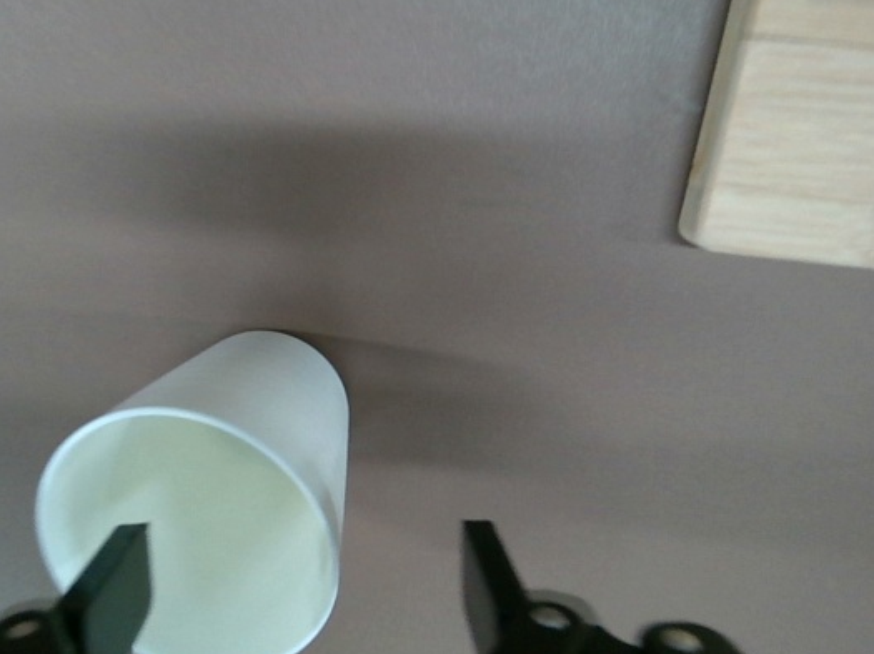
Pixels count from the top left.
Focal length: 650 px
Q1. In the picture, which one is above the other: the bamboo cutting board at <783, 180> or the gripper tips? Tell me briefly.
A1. The bamboo cutting board at <783, 180> appears above the gripper tips in the picture.

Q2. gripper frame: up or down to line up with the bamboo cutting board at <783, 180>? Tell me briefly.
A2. It's up.

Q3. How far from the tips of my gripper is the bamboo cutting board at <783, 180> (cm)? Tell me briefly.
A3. roughly 15.8 centimetres

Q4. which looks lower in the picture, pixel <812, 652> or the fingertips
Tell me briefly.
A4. In the picture, pixel <812, 652> appears lower than the fingertips.

